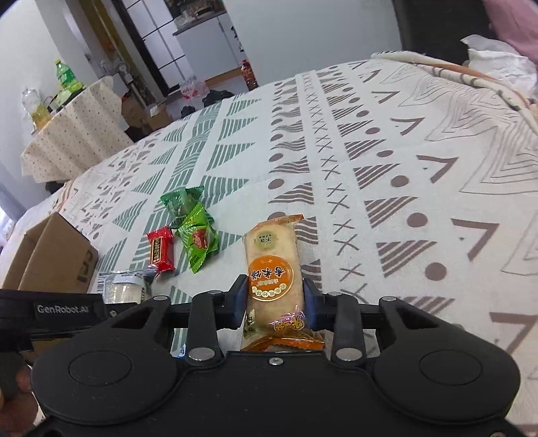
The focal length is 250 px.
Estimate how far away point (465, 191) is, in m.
0.17
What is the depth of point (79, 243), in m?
0.26
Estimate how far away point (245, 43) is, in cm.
114.9
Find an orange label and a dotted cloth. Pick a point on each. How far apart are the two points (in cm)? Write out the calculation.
Orange label: at (269, 273), depth ≈ 12.8 cm
Dotted cloth: at (84, 134), depth ≈ 70.8 cm
Offset in the image plane ≈ 80.6 cm
Depth offset = 70.8 − 12.8 = 58.0 cm
Total distance = √(offset in the image plane² + depth offset²) = √(80.6² + 58.0²) = 99.3 cm
